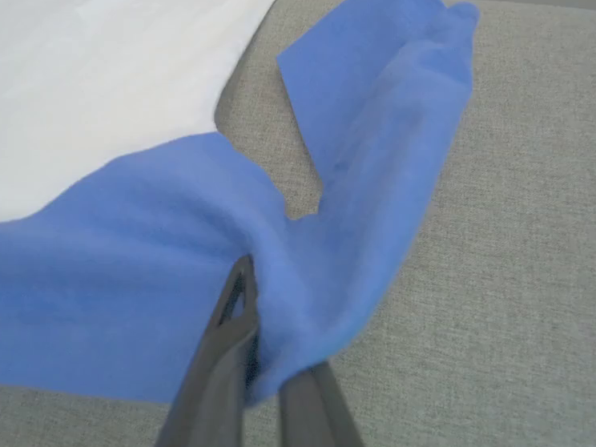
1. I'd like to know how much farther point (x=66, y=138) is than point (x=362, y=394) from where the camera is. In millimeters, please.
Roughly 63mm.
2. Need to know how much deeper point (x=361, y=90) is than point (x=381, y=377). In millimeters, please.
59mm, approximately.
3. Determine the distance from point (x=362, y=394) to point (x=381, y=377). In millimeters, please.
My estimate is 11mm.
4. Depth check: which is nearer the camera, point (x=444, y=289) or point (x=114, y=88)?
It looks like point (x=444, y=289) is nearer.
